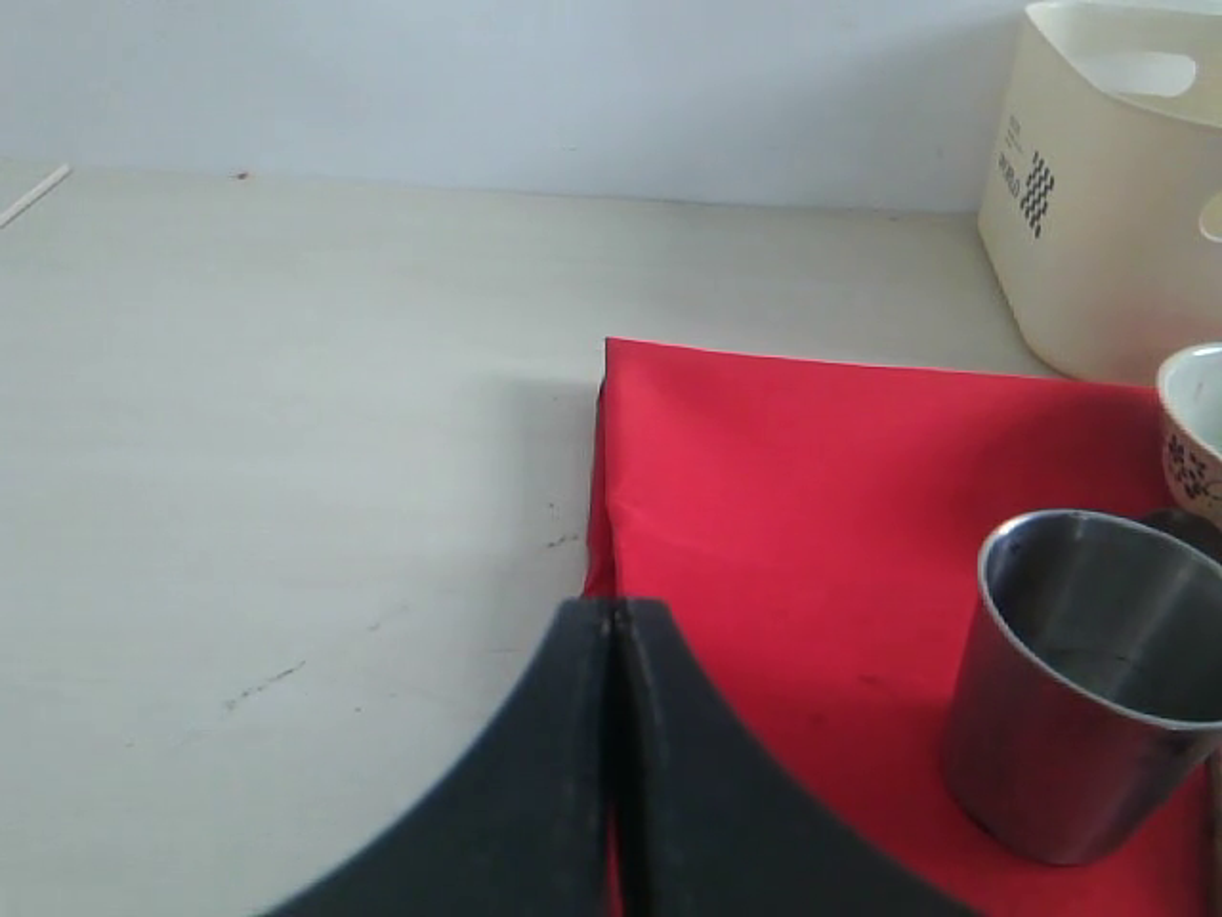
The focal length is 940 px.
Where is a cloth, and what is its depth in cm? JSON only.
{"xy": [808, 507], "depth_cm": 38.8}
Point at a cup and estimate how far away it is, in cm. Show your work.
Pixel: (1037, 717)
Opposite edges: (1057, 863), (1125, 520)
Span in pixels = sqrt((1125 - 1057)^2 + (863 - 520)^2) = 350 px
Actual span ≈ 9.9 cm
Distance = focal length * actual span / span in pixels = 940 * 9.9 / 350 = 26.6 cm
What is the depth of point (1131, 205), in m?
0.445
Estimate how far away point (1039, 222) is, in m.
0.521
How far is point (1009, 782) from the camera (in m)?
0.260
